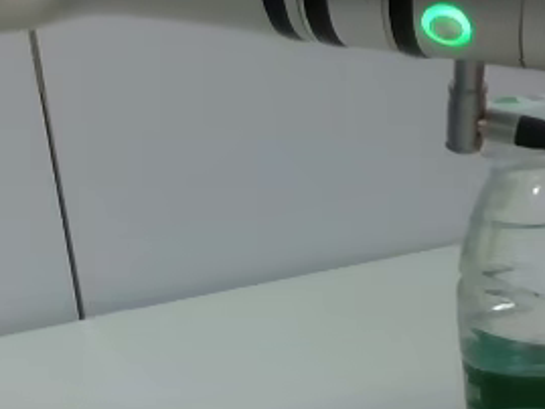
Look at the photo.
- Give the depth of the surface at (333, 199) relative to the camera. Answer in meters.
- 0.95 meters
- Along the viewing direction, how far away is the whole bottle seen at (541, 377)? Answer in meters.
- 0.44 meters
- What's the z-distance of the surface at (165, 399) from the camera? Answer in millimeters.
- 701 millimeters
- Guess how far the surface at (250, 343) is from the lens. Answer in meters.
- 0.79 meters
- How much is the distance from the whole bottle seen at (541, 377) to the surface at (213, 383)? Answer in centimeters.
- 31 centimeters
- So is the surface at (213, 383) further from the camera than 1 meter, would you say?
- nope
